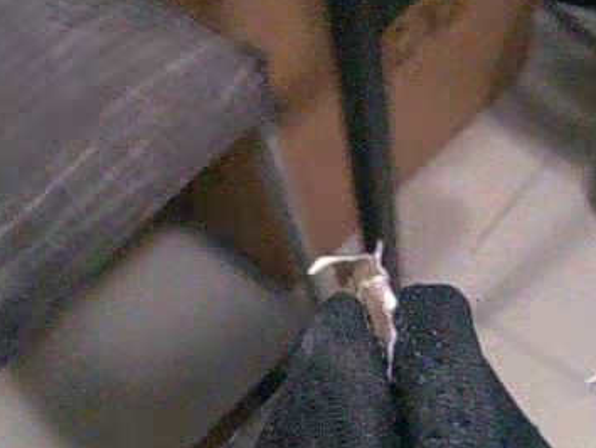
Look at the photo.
The spot at column 180, row 374 has a depth from the camera of 81 centimeters.
Relative to the camera, the spot at column 494, row 147 is deeper than the spot at column 256, row 24 by 38 centimeters.
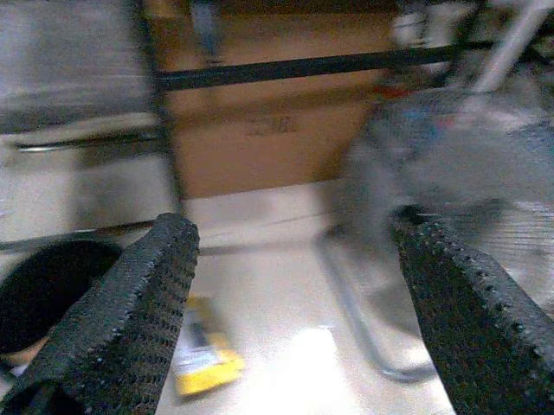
The spot at column 516, row 41 has a depth from the camera of 73 centimeters.
Relative to the camera, the spot at column 93, row 92 is deeper than the spot at column 479, row 308 by 58 centimeters.
